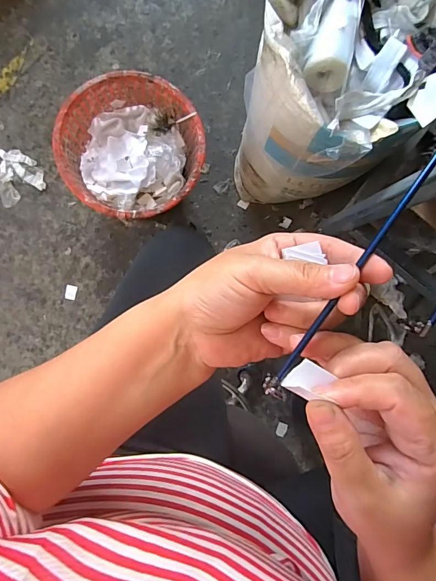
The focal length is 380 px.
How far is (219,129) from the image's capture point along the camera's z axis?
1004 millimetres

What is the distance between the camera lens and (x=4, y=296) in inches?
37.55

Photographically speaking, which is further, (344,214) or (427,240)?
(427,240)

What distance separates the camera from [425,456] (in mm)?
179

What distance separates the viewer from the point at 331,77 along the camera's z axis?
0.58 m

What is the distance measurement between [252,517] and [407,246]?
35.48 inches

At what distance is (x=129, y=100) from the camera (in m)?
0.79

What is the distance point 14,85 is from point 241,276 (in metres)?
1.05

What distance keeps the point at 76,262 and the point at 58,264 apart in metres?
0.04

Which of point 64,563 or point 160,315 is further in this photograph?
point 160,315

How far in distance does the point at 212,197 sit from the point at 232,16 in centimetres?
50.9

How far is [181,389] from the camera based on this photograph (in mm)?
245

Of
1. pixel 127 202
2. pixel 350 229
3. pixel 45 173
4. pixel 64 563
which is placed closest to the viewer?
pixel 64 563

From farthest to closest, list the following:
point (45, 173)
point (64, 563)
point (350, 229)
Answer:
point (45, 173) → point (350, 229) → point (64, 563)

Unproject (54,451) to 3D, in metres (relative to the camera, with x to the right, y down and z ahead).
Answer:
(-0.102, 0.100, 0.247)

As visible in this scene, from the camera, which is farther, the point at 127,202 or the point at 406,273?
the point at 406,273

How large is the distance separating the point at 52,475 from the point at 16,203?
86.4 centimetres

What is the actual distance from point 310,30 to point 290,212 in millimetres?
480

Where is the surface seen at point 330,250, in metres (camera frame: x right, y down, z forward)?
(0.063, -0.023, 0.213)

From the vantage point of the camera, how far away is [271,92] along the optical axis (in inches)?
25.18

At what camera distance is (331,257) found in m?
0.21

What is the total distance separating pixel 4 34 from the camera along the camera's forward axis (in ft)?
3.06

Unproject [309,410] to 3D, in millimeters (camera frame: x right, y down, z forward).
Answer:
(44, 57, 188)
